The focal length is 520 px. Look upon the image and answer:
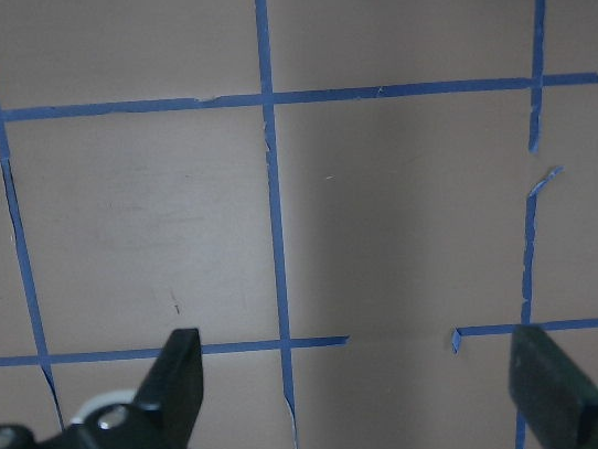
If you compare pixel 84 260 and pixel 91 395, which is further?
pixel 91 395

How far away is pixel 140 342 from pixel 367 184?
269 millimetres

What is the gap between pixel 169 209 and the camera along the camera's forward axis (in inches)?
18.81

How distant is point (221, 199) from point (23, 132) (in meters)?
0.181

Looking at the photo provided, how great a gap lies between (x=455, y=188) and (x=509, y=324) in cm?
15.1

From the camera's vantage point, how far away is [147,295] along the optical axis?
0.499 metres

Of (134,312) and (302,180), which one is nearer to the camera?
(302,180)

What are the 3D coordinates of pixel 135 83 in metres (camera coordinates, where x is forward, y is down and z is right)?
(0.450, -0.122, -0.142)

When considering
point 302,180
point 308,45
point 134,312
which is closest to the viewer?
point 308,45

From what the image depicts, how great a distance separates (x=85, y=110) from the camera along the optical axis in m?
0.456

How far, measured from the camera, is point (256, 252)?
1.599ft

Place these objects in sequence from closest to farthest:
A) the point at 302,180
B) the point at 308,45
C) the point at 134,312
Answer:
1. the point at 308,45
2. the point at 302,180
3. the point at 134,312

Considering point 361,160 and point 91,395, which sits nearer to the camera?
point 361,160

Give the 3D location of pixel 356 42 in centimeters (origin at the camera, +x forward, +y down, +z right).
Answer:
(43.8, -15.6, 5.0)

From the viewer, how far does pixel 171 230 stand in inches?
19.01

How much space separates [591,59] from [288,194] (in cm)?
29.3

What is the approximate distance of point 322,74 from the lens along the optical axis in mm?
446

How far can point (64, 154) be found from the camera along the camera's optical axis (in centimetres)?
46.6

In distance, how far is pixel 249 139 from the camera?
1.511 ft

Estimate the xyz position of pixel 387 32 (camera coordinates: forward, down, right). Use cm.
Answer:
(43.6, -16.4, 7.6)

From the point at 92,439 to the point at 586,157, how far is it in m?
0.484

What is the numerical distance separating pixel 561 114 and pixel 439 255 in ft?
0.547

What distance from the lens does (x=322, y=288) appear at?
496mm
